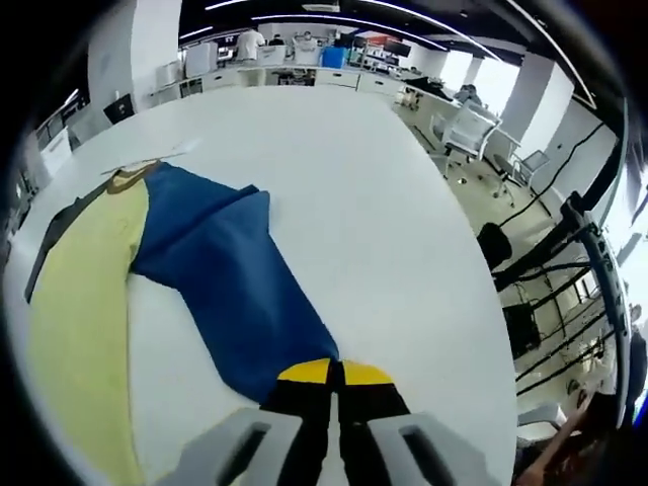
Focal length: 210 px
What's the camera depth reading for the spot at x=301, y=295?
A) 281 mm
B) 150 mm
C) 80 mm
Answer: B)
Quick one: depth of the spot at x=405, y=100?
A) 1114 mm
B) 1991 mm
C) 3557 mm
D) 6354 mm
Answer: C)
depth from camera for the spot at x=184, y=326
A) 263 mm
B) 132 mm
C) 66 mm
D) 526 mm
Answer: B)
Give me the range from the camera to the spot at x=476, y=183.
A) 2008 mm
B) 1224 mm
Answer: A)
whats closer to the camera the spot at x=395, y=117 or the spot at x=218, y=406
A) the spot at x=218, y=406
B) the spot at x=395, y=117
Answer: A)
